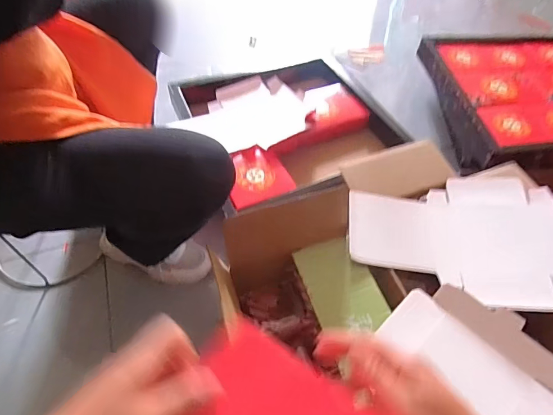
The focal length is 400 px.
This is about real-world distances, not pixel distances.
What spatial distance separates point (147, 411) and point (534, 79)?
3.782 ft

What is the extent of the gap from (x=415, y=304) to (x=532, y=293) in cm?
19.0

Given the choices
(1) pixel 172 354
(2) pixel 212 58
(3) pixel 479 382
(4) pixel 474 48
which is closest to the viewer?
(1) pixel 172 354

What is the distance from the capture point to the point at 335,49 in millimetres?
1436

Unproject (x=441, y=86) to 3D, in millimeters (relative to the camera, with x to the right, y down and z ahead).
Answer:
(420, -309, 1033)

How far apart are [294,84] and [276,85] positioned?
4.5 cm

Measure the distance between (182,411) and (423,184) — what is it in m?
0.650

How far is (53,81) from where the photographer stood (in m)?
0.606

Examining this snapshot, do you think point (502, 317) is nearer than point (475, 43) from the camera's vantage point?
Yes

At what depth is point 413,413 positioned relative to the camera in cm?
27.5

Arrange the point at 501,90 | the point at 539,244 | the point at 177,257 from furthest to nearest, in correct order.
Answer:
the point at 501,90 > the point at 177,257 > the point at 539,244

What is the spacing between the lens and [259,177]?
0.808 m

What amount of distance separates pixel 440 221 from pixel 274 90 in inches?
20.02

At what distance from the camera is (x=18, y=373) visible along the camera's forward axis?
74.8 cm

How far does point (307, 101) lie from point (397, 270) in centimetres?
48.7

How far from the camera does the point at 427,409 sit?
276 mm

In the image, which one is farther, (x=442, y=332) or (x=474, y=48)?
(x=474, y=48)

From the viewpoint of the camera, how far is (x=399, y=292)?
0.621 meters

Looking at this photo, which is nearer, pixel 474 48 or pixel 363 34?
pixel 474 48

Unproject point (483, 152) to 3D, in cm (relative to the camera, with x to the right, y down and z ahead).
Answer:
(44.8, -12.0, 88.2)

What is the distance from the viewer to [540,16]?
59.12 inches

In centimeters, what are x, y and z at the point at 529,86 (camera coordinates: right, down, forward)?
(62.2, -29.8, 100.2)

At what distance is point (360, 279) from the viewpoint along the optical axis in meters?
0.634
